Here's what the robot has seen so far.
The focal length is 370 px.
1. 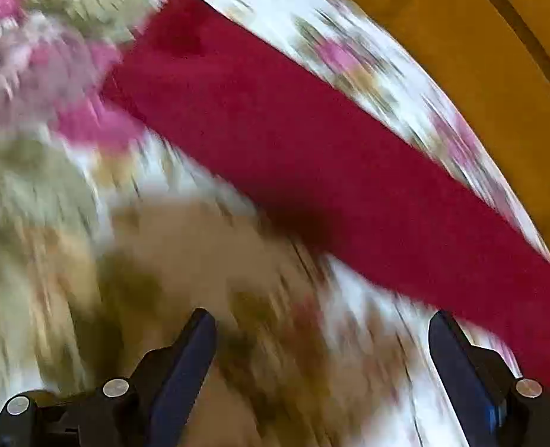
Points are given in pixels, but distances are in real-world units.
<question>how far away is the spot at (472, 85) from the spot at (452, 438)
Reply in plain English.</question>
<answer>Somewhere around 17.1 inches.</answer>
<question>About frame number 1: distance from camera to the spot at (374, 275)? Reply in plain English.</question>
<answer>Looks like 7.7 inches.</answer>
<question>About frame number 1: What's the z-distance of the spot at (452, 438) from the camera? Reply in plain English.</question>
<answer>Roughly 6.8 inches.</answer>
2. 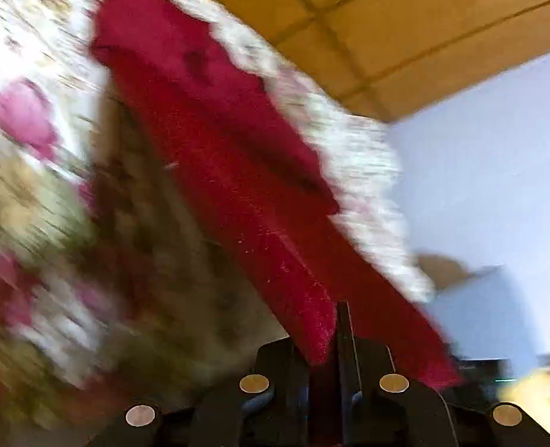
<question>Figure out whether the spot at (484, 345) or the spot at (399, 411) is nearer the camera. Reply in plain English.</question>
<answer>The spot at (399, 411) is the nearer one.</answer>
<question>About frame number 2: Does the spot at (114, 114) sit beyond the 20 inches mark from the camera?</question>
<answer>no</answer>
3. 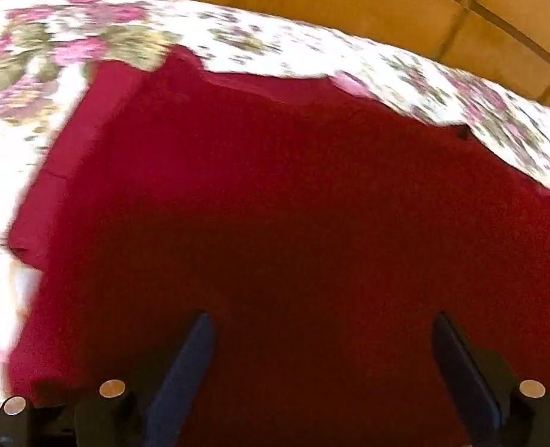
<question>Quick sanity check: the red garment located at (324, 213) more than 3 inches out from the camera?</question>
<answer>yes</answer>
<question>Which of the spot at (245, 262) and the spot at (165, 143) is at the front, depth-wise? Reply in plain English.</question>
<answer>Closer: the spot at (245, 262)</answer>
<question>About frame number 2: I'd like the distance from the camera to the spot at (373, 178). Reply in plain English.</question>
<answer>The spot at (373, 178) sits about 47.9 inches away.</answer>
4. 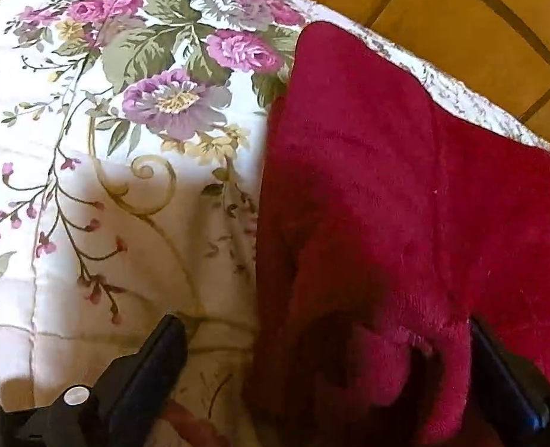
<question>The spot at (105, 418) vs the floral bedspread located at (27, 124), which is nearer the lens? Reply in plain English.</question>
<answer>The closer one is the spot at (105, 418).</answer>
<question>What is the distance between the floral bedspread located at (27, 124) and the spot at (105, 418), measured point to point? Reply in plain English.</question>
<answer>About 5.1 inches.</answer>
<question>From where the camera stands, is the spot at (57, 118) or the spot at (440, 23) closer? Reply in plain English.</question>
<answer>The spot at (57, 118) is closer.</answer>
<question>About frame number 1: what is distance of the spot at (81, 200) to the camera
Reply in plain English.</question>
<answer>Roughly 4.8 inches from the viewpoint.</answer>
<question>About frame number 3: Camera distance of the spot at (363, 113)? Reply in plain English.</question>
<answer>Around 9.9 inches.</answer>
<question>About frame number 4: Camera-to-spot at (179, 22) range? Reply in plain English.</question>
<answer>Maybe 8.4 inches.</answer>
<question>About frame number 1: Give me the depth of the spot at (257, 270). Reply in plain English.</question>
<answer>6.0 inches.</answer>
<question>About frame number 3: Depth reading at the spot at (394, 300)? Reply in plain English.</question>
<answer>The spot at (394, 300) sits about 6.5 inches away.</answer>
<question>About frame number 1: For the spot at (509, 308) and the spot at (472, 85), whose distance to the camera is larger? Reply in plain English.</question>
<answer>The spot at (472, 85) is further away.</answer>
